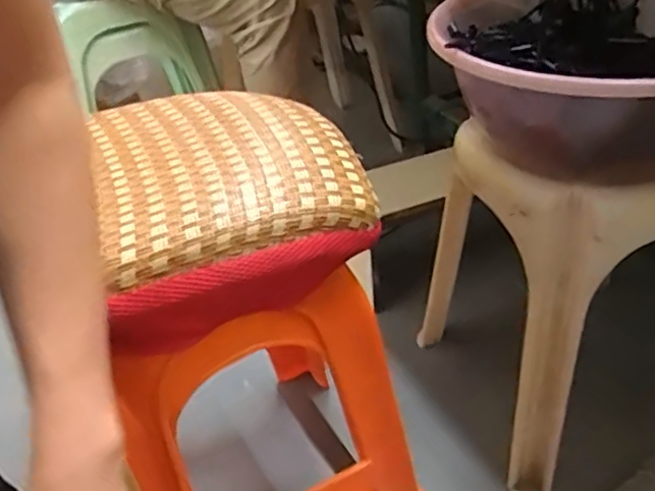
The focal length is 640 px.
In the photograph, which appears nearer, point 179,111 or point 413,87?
point 179,111

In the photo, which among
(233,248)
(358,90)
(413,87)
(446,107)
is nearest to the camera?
(233,248)

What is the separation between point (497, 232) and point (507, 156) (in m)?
0.345

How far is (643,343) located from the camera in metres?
0.937

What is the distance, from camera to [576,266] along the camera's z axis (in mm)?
658

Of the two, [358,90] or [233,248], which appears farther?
[358,90]

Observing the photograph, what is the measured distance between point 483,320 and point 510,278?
3.97 inches

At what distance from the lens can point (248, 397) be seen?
102.8 cm

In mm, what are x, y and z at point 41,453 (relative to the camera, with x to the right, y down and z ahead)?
(-145, 106, 328)

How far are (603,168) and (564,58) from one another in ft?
0.353

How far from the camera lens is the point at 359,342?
0.610 metres

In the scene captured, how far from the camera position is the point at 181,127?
2.051ft

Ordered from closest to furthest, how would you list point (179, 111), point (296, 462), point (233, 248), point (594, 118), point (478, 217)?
point (233, 248) < point (594, 118) < point (179, 111) < point (296, 462) < point (478, 217)

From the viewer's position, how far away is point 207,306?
484 mm

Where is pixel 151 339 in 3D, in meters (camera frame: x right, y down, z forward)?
(-0.127, 0.069, 0.473)

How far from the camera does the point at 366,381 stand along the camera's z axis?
62.8 centimetres

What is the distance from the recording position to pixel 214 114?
0.636 meters

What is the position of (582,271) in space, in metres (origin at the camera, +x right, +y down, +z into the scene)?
(0.268, 0.027, 0.658)

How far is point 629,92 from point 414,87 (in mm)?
1159

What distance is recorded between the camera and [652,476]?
2.509 ft

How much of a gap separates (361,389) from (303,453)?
1.071ft

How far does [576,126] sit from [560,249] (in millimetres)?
151

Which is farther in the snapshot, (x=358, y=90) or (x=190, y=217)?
(x=358, y=90)
